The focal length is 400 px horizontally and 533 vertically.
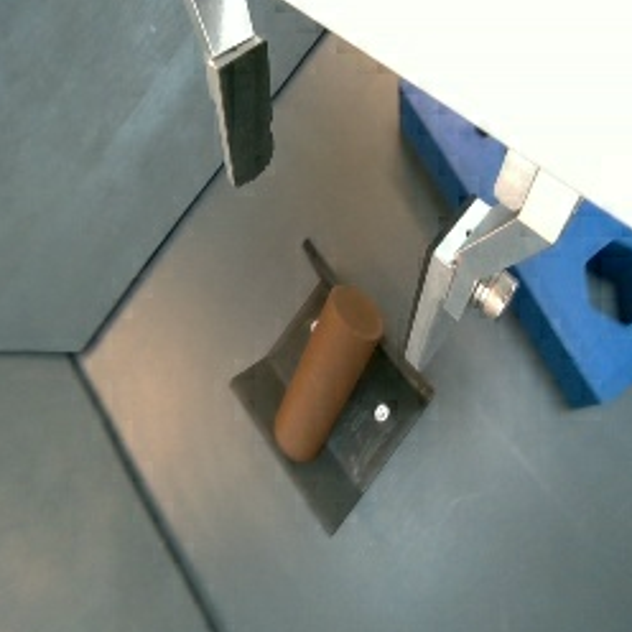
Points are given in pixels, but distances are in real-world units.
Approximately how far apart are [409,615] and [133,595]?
21.7 centimetres

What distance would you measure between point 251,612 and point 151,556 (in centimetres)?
9.1

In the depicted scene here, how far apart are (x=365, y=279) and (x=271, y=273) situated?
0.087 meters

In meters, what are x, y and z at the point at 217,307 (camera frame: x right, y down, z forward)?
(-0.093, -0.006, 0.376)

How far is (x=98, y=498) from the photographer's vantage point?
1.114 feet

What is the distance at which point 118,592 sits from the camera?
0.309 meters

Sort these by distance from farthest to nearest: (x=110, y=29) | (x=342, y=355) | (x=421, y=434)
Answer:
(x=110, y=29) > (x=421, y=434) > (x=342, y=355)

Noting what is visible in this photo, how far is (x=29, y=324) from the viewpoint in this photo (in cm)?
37.4

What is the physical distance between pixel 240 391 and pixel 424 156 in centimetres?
21.5

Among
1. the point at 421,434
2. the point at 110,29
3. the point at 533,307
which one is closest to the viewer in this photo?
the point at 533,307

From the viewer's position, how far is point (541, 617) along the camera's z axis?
0.922ft

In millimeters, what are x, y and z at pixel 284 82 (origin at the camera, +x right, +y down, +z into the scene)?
(-32, -177, 400)

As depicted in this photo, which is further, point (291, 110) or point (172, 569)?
point (291, 110)

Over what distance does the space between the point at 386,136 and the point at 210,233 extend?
18.2cm

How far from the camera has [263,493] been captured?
33.8 cm

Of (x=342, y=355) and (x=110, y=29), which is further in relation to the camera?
(x=110, y=29)

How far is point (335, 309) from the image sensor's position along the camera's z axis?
25.2 cm

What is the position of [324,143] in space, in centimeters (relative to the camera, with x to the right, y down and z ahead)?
(0.8, -12.4, 38.1)

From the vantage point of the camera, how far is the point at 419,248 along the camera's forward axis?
0.344 meters

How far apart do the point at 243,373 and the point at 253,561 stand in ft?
0.392

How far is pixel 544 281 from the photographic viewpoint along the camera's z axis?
271mm

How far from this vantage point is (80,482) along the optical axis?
34.0 centimetres

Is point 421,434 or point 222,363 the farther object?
point 222,363
